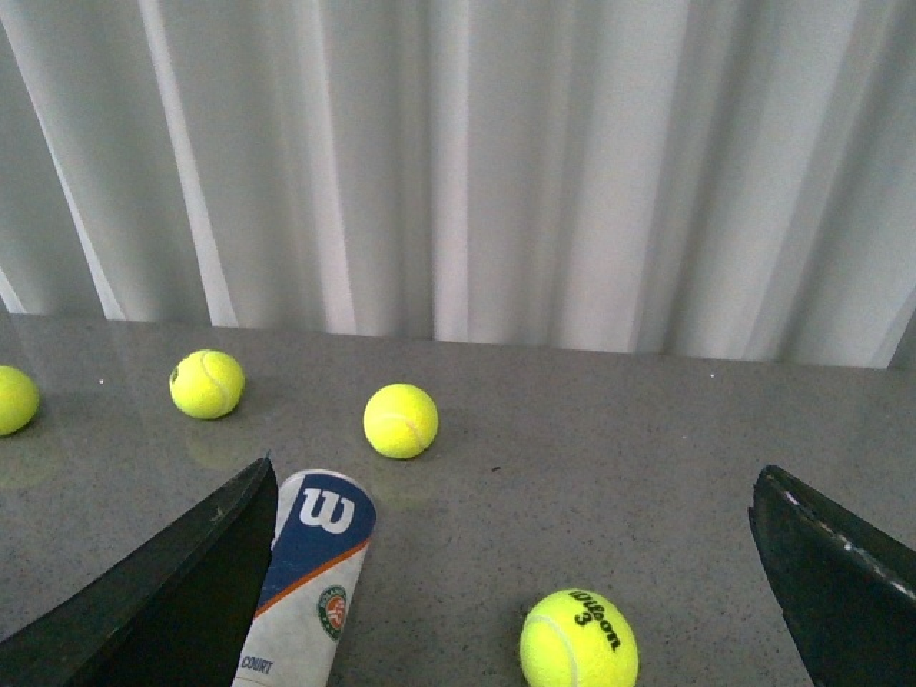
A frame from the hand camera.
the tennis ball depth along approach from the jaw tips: 11.5 centimeters
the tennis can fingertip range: 28.8 centimeters
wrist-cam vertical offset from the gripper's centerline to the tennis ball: Down: 22.5 centimeters
